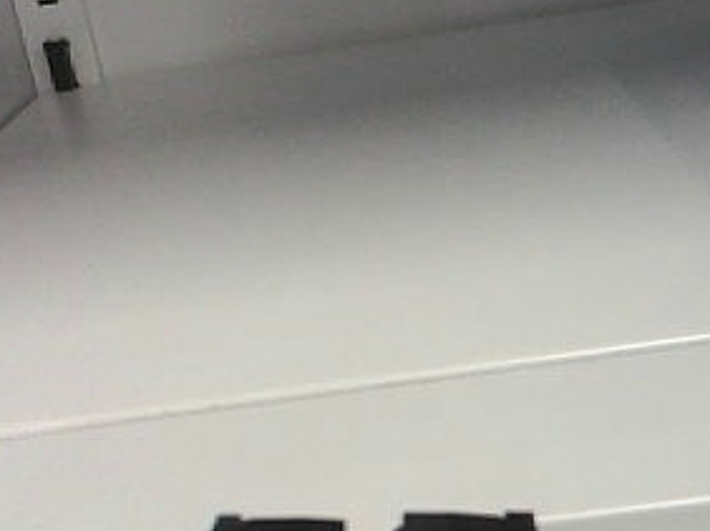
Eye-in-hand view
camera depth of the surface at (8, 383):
0.28 meters.
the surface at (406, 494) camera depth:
0.21 meters.
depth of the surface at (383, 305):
0.29 meters.
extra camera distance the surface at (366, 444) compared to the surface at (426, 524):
0.12 meters.
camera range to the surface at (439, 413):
0.23 meters.
